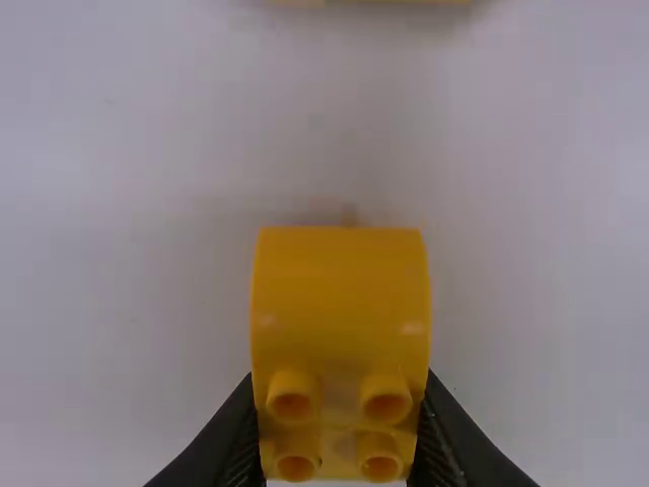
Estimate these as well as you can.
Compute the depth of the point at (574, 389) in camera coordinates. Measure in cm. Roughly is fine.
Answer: 10
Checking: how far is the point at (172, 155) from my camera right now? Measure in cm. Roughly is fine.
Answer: 9
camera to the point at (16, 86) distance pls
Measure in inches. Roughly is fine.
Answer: 3
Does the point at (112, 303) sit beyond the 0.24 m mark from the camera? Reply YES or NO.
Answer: NO
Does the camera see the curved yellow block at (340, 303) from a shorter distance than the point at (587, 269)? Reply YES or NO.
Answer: YES
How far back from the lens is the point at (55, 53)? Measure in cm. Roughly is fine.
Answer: 8
